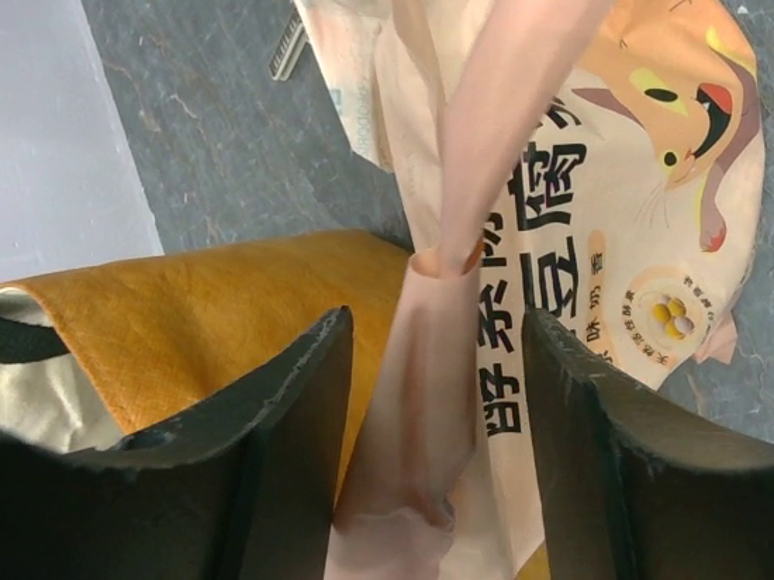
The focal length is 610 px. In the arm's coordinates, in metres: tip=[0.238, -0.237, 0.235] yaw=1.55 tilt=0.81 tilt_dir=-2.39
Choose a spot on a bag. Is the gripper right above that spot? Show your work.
Bag: at (621, 213)
Where the gripper would land: (503, 280)
Offset right in the image ~ 0.013 m
Offset up in the image ~ 0.009 m
Image right, in the arm's axes = (cos(yaw), sin(yaw)) = (cos(1.55), sin(1.55)) = (0.021, 1.000)
Image up, in the arm's axes = (-sin(yaw), cos(yaw)) = (-1.000, 0.021)
Move = offset right * image right + offset up * image up = 0.013 * (0.021, 1.000) + 0.009 * (-1.000, 0.021) = (-0.009, 0.013) m
New position = tip + move = (0.238, -0.237) + (-0.009, 0.013) = (0.229, -0.224) m
Distance to move = sqrt((-0.009)**2 + 0.013**2) = 0.016 m
Lined up (within 0.02 m)? 0.016 < 0.02, so yes
